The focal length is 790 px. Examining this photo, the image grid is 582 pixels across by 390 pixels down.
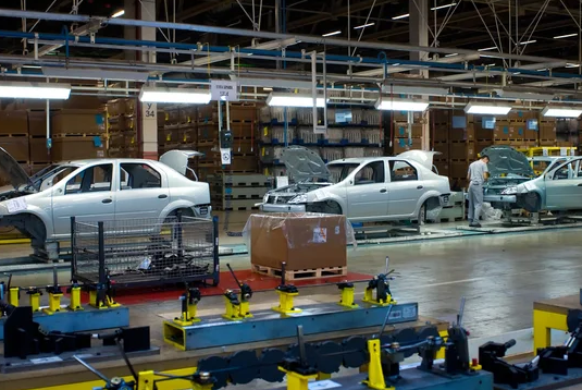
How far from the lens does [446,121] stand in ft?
80.5

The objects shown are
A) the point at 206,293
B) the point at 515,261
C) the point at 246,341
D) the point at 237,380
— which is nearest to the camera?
the point at 237,380

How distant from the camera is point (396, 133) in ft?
73.2

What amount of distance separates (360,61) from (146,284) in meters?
8.45

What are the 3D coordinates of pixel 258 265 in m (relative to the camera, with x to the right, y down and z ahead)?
(-0.42, 0.90, 10.13)

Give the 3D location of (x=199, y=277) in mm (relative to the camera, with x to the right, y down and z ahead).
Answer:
(-987, 888, 8542)

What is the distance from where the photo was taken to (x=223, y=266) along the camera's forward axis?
39.3 ft

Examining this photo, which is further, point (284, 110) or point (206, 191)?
point (284, 110)

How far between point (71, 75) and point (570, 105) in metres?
12.9

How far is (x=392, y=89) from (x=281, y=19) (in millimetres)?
2558

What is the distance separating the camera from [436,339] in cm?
347

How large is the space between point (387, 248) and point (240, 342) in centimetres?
917

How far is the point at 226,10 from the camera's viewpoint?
2549 centimetres

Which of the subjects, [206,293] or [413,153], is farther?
[413,153]

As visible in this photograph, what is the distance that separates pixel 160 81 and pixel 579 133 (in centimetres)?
1757

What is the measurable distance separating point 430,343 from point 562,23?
82.7ft

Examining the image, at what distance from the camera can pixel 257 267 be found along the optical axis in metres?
10.2

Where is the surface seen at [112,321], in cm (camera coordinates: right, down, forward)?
(-137, 97, 609)

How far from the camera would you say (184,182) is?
522 inches

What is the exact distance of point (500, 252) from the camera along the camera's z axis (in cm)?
1357

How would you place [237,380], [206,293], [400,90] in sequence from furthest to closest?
1. [400,90]
2. [206,293]
3. [237,380]

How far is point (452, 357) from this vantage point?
3444mm

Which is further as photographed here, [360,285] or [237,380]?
[360,285]
